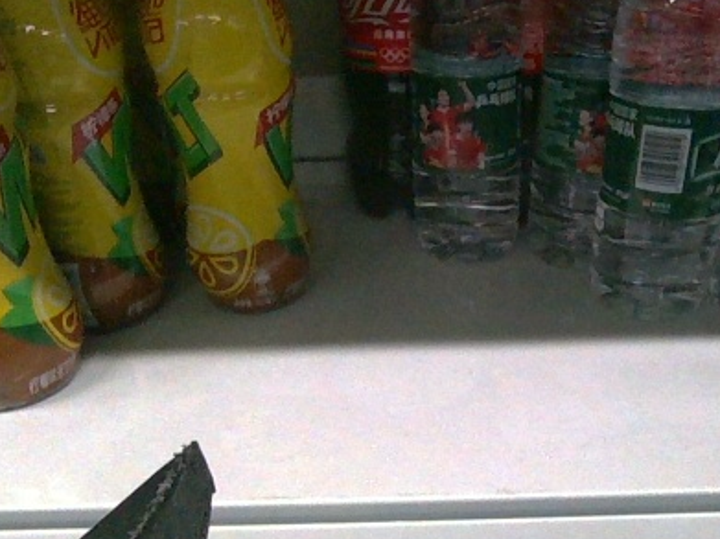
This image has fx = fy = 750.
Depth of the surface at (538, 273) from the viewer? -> 43.6 cm
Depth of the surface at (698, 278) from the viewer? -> 37.3 cm
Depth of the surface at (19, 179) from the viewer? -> 31.8 cm
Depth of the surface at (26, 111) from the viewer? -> 33.3 cm
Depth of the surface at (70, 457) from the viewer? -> 31.3 cm
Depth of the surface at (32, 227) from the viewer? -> 32.9 cm
